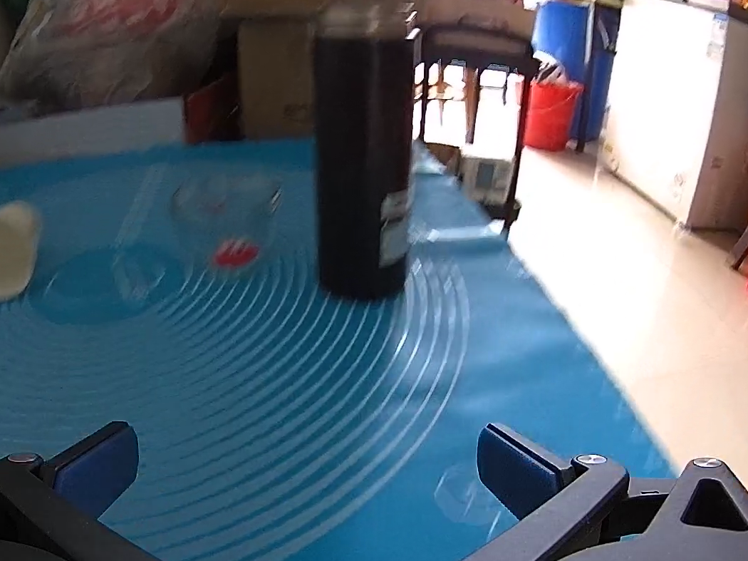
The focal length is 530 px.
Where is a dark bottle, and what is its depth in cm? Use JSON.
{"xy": [366, 43], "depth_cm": 27.0}
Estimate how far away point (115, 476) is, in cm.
11.2
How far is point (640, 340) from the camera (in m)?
1.039
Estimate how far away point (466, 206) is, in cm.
49.3
